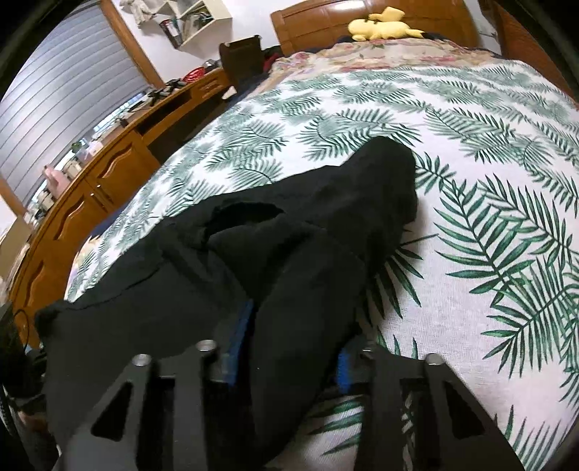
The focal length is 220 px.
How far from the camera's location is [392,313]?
0.125 meters

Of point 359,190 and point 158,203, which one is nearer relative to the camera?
point 359,190

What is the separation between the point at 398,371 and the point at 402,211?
4.18 inches

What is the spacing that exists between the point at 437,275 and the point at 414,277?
1.8 centimetres

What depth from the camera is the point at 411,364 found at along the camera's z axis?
2.65 inches

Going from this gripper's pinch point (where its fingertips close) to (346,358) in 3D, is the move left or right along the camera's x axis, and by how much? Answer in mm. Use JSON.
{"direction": "right", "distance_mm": 21}

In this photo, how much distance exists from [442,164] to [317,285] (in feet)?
0.662

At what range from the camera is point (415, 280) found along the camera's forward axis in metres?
0.131

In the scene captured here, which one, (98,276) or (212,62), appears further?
(212,62)

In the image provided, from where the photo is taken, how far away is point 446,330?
0.103m

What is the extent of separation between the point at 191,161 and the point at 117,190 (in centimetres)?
73.9

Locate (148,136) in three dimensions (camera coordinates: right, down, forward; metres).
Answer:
(-0.784, -0.617, 0.963)

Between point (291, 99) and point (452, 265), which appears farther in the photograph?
point (291, 99)

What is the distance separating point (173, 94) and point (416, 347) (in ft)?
5.222

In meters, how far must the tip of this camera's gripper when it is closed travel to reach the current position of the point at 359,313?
0.044

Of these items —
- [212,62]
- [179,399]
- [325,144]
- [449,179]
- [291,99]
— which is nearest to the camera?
[179,399]

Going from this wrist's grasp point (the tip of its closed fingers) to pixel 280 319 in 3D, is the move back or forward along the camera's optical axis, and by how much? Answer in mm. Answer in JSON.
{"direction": "back", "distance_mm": 36}

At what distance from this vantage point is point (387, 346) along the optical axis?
11.3 centimetres

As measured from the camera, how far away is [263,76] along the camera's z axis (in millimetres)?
1048

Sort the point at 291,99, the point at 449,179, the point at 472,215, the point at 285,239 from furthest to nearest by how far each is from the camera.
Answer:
the point at 291,99 → the point at 449,179 → the point at 472,215 → the point at 285,239

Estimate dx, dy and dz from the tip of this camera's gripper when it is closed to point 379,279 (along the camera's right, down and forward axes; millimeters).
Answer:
(59, -15, 12)

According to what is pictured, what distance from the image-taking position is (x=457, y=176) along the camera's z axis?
0.550 feet

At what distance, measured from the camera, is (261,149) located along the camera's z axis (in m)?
0.359

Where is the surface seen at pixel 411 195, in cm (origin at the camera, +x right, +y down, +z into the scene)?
(8.7, -3.7, 14.0)

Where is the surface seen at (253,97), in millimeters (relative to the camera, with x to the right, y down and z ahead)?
(-148, -628, 788)

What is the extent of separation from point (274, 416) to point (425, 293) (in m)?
0.114

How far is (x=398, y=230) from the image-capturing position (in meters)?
0.134
